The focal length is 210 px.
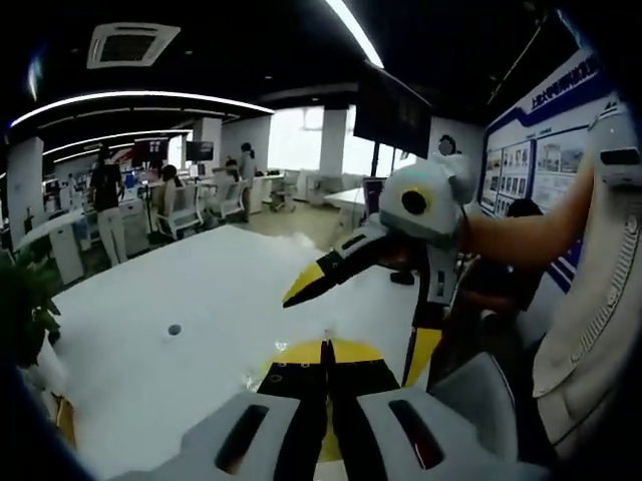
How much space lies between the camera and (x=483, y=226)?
22.6 cm

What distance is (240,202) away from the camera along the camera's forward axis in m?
3.129

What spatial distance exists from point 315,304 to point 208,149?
12.021 ft

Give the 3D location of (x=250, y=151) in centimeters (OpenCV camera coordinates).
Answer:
(-127.9, -151.5, 325.3)

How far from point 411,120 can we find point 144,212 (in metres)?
3.369

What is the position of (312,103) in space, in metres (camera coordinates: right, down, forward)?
(-0.326, -3.521, 4.656)

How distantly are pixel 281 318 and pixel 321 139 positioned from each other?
204.94 inches

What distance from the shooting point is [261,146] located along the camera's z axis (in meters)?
5.582

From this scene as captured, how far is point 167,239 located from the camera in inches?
90.45

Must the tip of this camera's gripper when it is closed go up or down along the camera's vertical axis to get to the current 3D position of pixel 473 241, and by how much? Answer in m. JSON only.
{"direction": "up", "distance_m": 0.050}

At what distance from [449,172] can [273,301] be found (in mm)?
577

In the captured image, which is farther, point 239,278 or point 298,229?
point 298,229

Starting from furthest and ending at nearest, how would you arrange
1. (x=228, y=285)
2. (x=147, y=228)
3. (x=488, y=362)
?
1. (x=147, y=228)
2. (x=228, y=285)
3. (x=488, y=362)

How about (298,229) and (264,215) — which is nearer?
(298,229)

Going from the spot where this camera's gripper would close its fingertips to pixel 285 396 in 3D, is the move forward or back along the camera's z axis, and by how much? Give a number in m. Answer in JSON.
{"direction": "back", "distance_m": 0.066}

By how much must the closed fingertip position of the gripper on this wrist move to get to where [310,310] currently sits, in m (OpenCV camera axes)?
(-0.040, 0.149, 0.462)

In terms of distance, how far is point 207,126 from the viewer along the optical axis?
5.119m

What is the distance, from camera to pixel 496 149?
8.352 feet

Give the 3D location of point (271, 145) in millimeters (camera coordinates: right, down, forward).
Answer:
(-1524, -2684, 5475)

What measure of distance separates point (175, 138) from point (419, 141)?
23.810 ft

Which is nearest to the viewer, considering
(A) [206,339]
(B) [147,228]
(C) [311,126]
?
(A) [206,339]

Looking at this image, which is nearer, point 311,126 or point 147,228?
point 147,228

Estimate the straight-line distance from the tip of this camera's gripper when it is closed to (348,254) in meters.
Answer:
0.087

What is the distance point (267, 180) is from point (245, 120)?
2838 mm

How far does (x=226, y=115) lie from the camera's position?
5.257m

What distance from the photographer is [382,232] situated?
0.673ft

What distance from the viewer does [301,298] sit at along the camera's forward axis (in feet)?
0.619
